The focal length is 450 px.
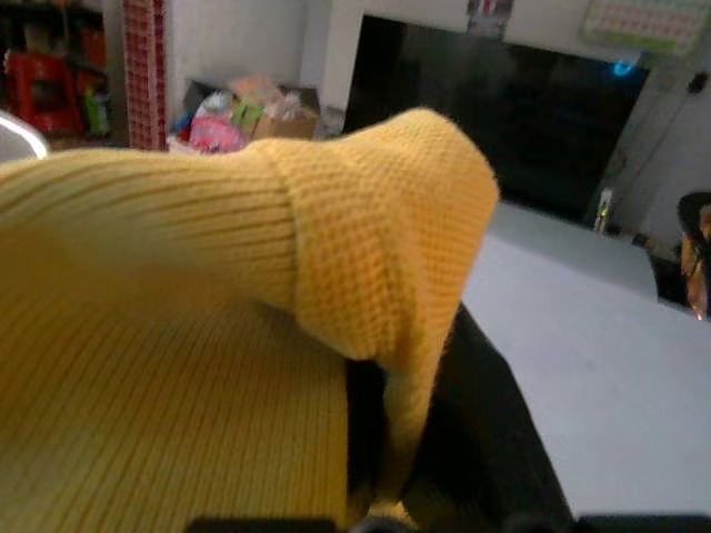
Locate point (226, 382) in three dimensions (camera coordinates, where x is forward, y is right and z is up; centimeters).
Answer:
(6.8, -2.0, -1.8)

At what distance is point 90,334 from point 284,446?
0.111ft

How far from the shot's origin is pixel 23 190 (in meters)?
0.065

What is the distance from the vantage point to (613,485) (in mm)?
334

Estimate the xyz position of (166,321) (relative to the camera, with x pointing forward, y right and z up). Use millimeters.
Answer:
(69, -29, -9)

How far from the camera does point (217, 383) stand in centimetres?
6.8

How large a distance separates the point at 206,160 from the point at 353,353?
0.120 feet

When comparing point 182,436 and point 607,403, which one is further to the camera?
point 607,403

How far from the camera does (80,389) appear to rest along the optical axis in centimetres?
6.4

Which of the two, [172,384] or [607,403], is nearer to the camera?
[172,384]

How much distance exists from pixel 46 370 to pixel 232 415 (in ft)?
0.089

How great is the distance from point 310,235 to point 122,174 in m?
0.030

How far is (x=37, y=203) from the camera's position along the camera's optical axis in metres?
0.065

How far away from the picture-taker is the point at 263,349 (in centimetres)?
7.0

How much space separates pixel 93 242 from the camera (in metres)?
0.068

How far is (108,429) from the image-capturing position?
6.2 centimetres

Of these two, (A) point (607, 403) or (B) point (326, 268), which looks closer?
(B) point (326, 268)

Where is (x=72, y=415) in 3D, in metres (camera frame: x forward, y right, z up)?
(0.062, -0.039, -0.021)

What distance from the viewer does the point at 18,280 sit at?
0.067m
